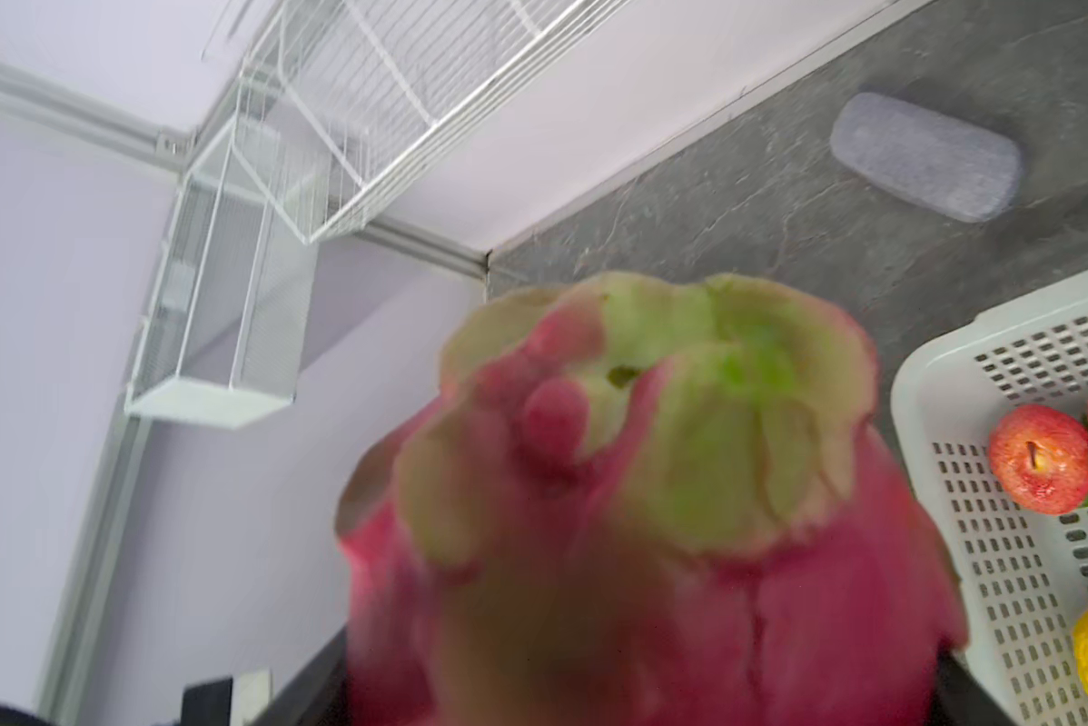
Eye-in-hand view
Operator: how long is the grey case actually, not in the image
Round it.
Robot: It's 16 cm long.
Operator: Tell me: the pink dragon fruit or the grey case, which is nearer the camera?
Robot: The pink dragon fruit is closer to the camera.
